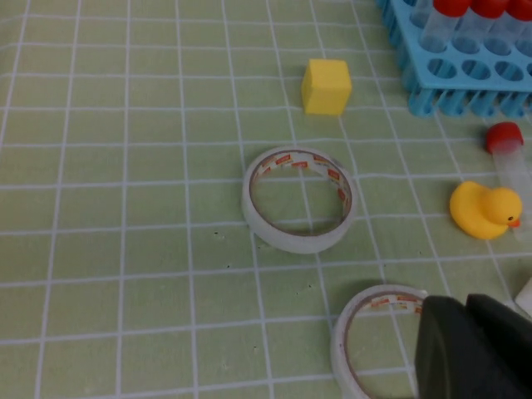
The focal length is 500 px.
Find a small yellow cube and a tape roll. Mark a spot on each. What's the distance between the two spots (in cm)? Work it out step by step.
Small yellow cube: pixel (326, 87), depth ≈ 47.4 cm
Tape roll: pixel (283, 157), depth ≈ 45.1 cm
Difference in the image plane ≈ 7.8 cm
Depth difference = 47.4 − 45.1 = 2.3 cm
Total distance = √(difference in the image plane² + depth difference²) = √(7.8² + 2.3²) = 8.1 cm
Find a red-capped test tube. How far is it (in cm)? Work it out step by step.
Position in the image: (445, 14)
Edge pixels: (430, 15), (454, 28)
Apparent size = √((454 − 430)² + (28 − 15)²) = 27 px
Real size ≈ 2.6 cm
Distance = focal length × real size / apparent size = 500 × 2.6 / 27 = 48.1 cm
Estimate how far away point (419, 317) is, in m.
0.39
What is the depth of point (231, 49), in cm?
54.2
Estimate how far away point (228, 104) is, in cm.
49.5
